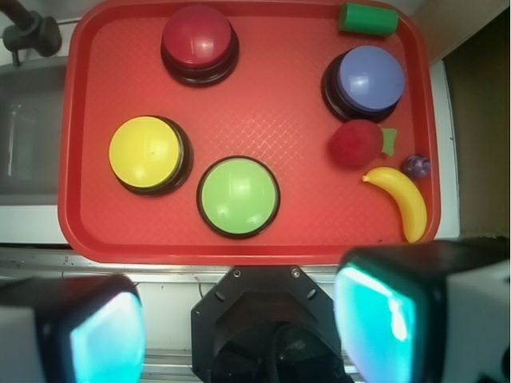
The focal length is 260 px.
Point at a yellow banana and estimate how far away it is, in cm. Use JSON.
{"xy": [404, 202], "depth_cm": 27.6}
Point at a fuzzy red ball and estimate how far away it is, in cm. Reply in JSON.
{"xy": [356, 142], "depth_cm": 25.5}
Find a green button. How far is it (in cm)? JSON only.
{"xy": [239, 195], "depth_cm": 25.2}
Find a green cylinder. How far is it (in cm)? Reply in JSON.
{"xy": [367, 18], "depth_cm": 27.7}
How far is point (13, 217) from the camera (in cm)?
28.0
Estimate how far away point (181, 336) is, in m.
0.276
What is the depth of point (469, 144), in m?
0.281
